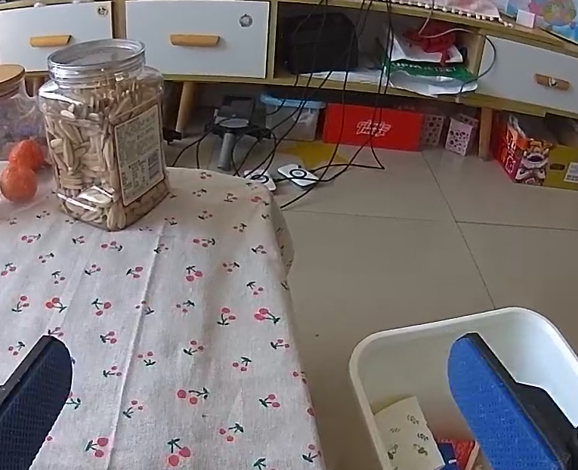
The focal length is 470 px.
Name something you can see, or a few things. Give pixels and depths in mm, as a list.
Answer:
- white rectangular plastic bin (570, 364): 367 mm

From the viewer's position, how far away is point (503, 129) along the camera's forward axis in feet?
4.062

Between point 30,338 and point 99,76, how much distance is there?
0.668ft

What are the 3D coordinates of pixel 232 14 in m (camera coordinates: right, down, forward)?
(-0.133, -0.531, 1.033)

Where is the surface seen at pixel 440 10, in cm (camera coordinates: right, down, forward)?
(39.0, -55.9, 103.3)

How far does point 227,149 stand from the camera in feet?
3.653

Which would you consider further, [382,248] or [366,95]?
[366,95]

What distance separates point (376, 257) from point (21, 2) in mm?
1098

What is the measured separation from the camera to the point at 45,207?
40.7cm

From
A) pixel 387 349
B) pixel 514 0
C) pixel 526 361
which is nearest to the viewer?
pixel 387 349

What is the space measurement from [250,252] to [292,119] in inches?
35.55

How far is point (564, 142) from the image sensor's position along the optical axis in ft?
4.012

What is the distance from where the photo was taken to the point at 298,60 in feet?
3.687

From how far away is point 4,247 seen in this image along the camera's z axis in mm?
354

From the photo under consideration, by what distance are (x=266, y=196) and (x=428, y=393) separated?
10.34 inches

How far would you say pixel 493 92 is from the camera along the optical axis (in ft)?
3.735

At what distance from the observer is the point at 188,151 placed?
1152mm

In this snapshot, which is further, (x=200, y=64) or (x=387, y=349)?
(x=200, y=64)
